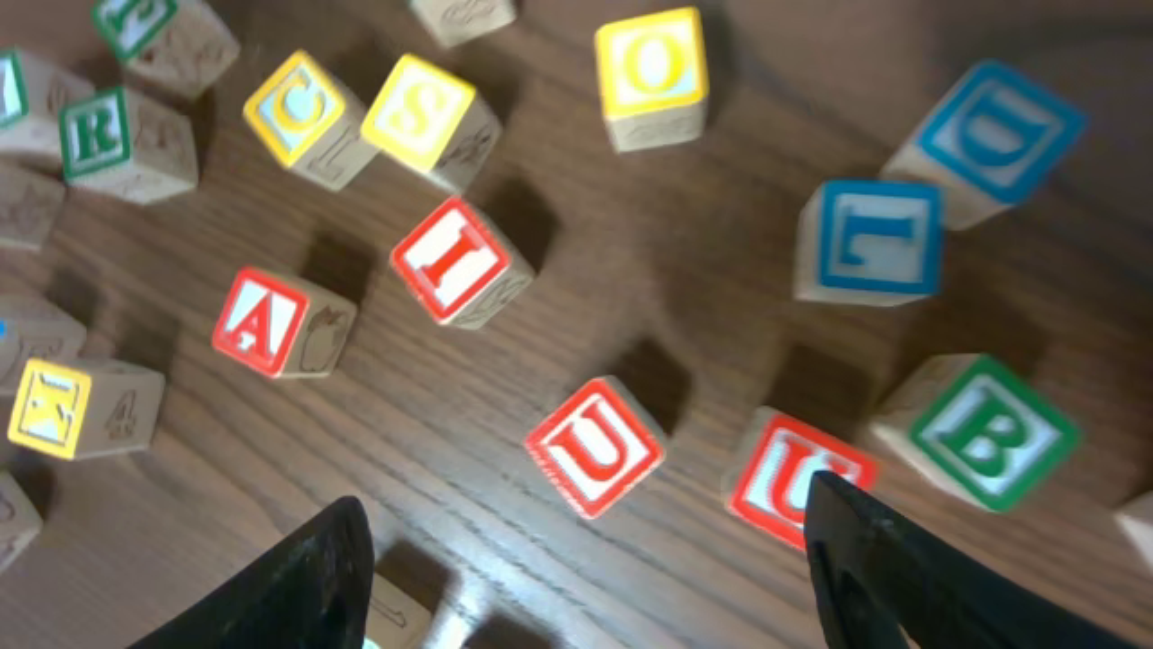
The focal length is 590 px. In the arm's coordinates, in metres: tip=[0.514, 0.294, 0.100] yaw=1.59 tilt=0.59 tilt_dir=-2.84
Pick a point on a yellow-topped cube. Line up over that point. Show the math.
Yellow-topped cube: pixel (301, 110)
Going straight down, the gripper lands at: (617, 480)
Error right in the image ≈ -0.105 m
Error up in the image ≈ 0.117 m
Image right, in the arm's axes = (cos(yaw), sin(yaw)) = (cos(1.59), sin(1.59)) = (-0.019, 1.000)
Image up, in the arm's axes = (-sin(yaw), cos(yaw)) = (-1.000, -0.019)
Move = error right × image right + error up × image up = -0.105 × (-0.019, 1.000) + 0.117 × (-1.000, -0.019) = (-0.115, -0.107) m
New position = tip + move = (0.514, 0.294) + (-0.115, -0.107) = (0.399, 0.187) m
Length of the move = √((-0.115)² + (-0.107)²) = 0.157 m
Lined up before the move (within 0.02 m)? 0.157 ≥ 0.02, so no
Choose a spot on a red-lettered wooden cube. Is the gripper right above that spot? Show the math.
Red-lettered wooden cube: pixel (595, 447)
Going straight down, the gripper lands at: (617, 480)
Error right in the image ≈ -0.006 m
Error up in the image ≈ 0.009 m
Image right, in the arm's axes = (cos(yaw), sin(yaw)) = (cos(1.59), sin(1.59)) = (-0.019, 1.000)
Image up, in the arm's axes = (-sin(yaw), cos(yaw)) = (-1.000, -0.019)
Move = error right × image right + error up × image up = -0.006 × (-0.019, 1.000) + 0.009 × (-1.000, -0.019) = (-0.009, -0.006) m
New position = tip + move = (0.514, 0.294) + (-0.009, -0.006) = (0.505, 0.288) m
Length of the move = √((-0.009)² + (-0.006)²) = 0.011 m
Lined up (within 0.02 m)? 0.011 < 0.02, so yes
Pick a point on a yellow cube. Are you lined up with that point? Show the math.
Yellow cube: pixel (651, 45)
Going straight down, the gripper lands at: (617, 480)
Error right in the image ≈ 0.011 m
Error up in the image ≈ 0.126 m
Image right, in the arm's axes = (cos(yaw), sin(yaw)) = (cos(1.59), sin(1.59)) = (-0.019, 1.000)
Image up, in the arm's axes = (-sin(yaw), cos(yaw)) = (-1.000, -0.019)
Move = error right × image right + error up × image up = 0.011 × (-0.019, 1.000) + 0.126 × (-1.000, -0.019) = (-0.126, 0.009) m
New position = tip + move = (0.514, 0.294) + (-0.126, 0.009) = (0.388, 0.303) m
Length of the move = √((-0.126)² + 0.009²) = 0.126 m
Lined up (within 0.02 m)? 0.126 ≥ 0.02, so no
